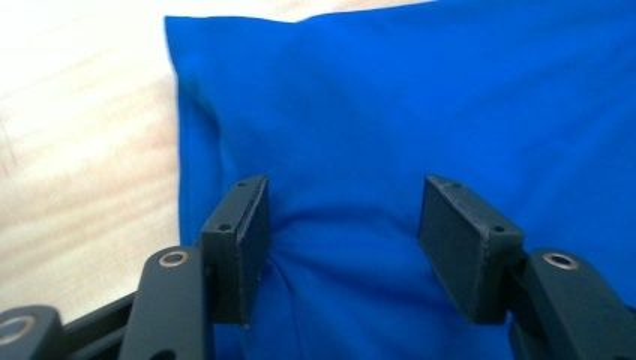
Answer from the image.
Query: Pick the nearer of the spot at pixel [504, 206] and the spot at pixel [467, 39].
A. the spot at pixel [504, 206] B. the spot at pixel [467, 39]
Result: A
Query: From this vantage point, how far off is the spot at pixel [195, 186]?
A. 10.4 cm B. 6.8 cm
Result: A
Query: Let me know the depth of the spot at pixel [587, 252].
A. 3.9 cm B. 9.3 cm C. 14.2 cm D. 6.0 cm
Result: B
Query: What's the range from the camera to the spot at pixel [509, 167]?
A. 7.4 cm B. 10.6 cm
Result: B
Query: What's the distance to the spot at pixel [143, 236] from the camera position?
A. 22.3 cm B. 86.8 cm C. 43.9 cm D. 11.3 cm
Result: D
